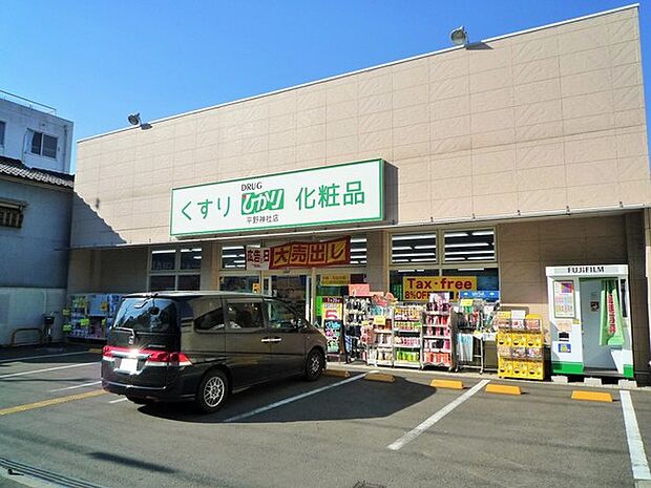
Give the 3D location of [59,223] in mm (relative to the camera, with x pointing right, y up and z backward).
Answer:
(-9240, 729, -15938)

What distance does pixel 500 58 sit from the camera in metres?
9.53

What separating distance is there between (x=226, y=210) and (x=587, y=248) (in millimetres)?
8525

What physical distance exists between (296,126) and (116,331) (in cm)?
709

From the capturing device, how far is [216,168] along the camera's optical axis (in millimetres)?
13062

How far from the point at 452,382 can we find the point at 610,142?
5249 mm

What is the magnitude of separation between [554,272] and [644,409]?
9.25 ft

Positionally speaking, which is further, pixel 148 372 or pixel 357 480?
pixel 148 372

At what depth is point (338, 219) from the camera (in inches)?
409

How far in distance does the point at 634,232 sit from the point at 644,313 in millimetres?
1532

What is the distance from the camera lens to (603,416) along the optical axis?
255 inches

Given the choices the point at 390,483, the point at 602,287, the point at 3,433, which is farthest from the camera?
the point at 602,287

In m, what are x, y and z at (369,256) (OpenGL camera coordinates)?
(1.08, -0.31, -11.43)

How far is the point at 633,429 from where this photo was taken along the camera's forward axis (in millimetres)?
5852

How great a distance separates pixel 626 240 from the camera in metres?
8.96

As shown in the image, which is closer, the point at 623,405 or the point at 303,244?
the point at 623,405

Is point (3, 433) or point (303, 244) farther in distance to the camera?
point (303, 244)

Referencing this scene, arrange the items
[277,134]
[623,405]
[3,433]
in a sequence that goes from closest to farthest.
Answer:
[3,433]
[623,405]
[277,134]

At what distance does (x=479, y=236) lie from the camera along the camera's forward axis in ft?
34.6

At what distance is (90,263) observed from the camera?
16.8 meters

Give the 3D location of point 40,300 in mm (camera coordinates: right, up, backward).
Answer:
(-9401, -1870, -15141)

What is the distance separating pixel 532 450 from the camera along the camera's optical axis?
16.8 feet

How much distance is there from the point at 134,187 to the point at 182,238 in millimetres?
2931
